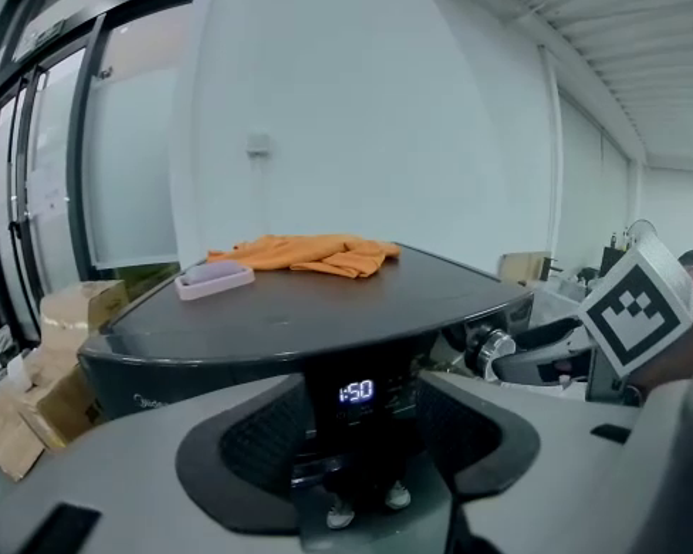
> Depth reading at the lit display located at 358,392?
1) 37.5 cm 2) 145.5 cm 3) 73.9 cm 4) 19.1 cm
4
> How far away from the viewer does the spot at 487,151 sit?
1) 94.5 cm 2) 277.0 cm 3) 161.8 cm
1
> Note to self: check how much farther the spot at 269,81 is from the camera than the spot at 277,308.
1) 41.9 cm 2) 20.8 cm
1
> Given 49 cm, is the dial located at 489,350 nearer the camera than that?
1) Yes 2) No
1
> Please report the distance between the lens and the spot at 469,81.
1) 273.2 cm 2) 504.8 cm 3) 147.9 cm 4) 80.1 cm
4
